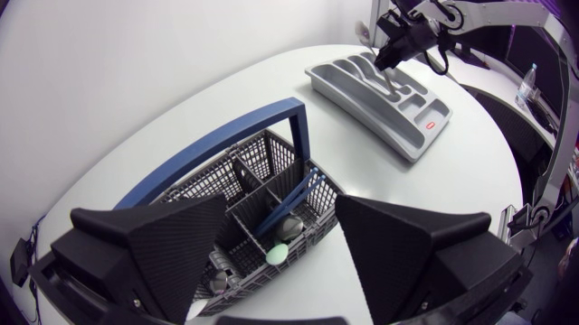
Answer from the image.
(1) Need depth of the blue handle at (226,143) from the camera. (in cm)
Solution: ~14.7 cm
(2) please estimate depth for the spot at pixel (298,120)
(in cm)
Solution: ~19.1 cm
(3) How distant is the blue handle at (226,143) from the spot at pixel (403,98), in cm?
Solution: ~47.0 cm
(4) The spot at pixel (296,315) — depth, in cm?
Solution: ~21.7 cm
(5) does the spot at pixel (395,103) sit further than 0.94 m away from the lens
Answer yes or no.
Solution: no
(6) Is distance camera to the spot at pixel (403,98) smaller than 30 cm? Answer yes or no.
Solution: no
